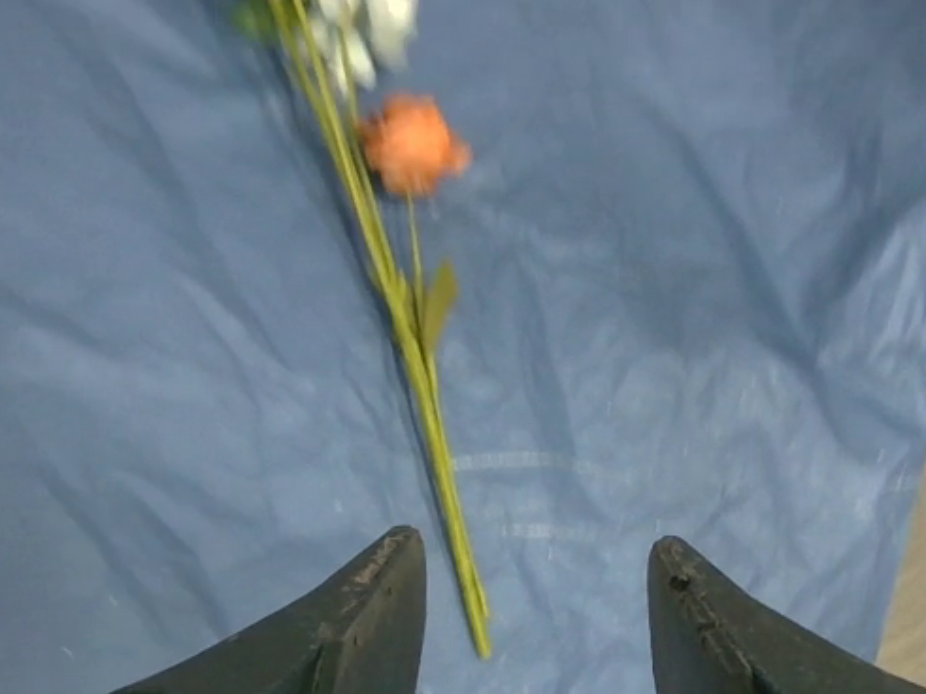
Question: Estimate the distance from the fingertips to the blue paper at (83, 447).
Answer: 226 mm

Question: How far is the bouquet from the end of the gripper fingers?
Answer: 306 mm

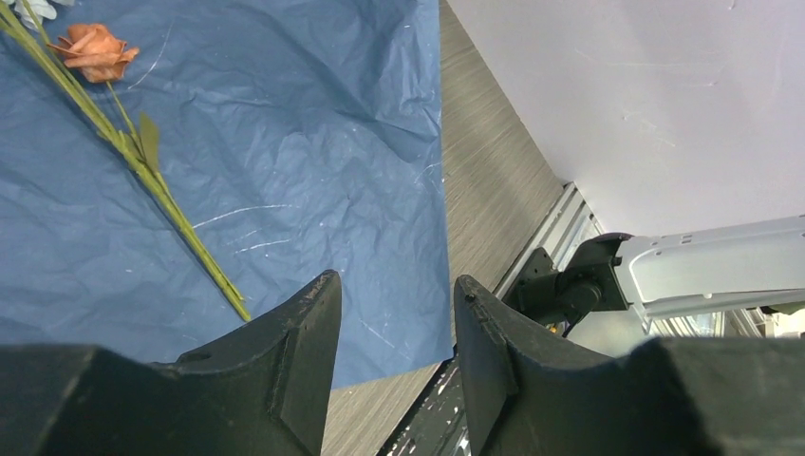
Question: Estimate the distance from the fingertips to the blue paper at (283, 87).
Answer: 327 mm

